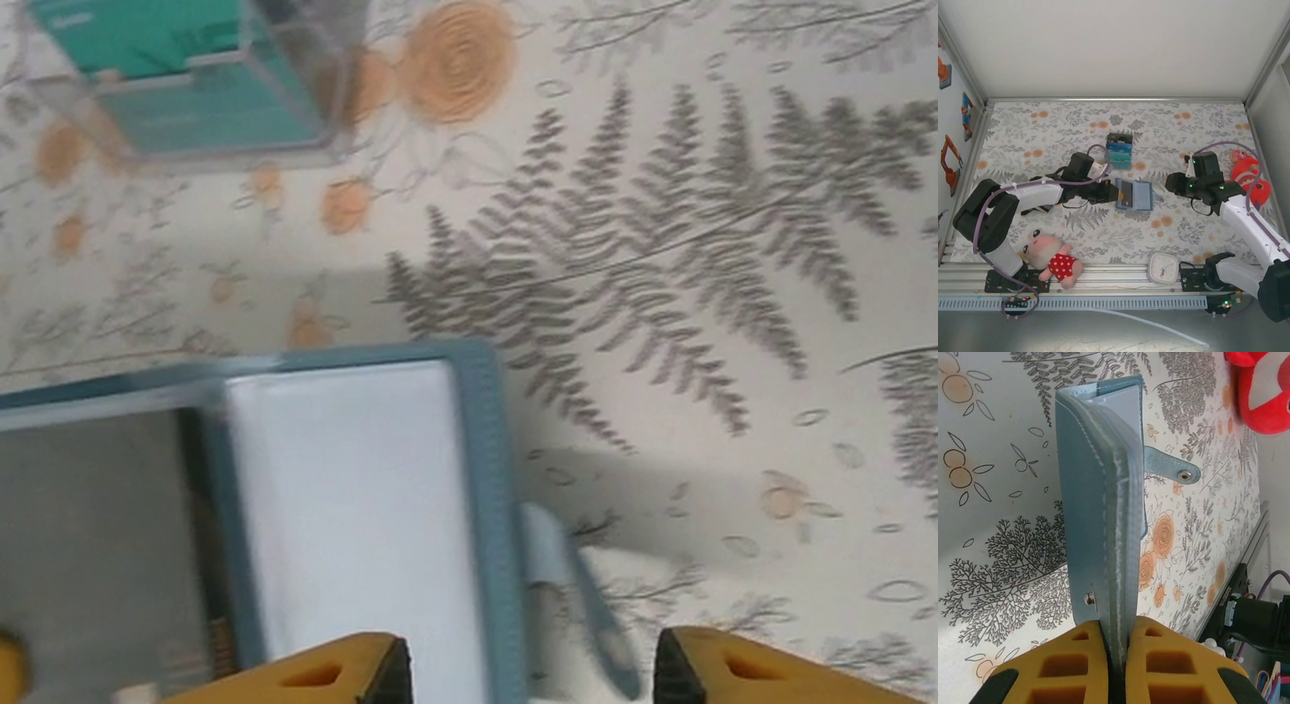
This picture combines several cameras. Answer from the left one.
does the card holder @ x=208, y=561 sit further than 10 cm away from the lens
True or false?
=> true
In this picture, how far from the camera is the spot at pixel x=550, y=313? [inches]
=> 9.1 in
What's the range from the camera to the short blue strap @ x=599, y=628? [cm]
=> 20.8 cm
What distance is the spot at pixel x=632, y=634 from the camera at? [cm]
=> 21.0 cm
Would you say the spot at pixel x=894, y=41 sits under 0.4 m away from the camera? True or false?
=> true
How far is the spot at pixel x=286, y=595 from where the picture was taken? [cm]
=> 21.5 cm
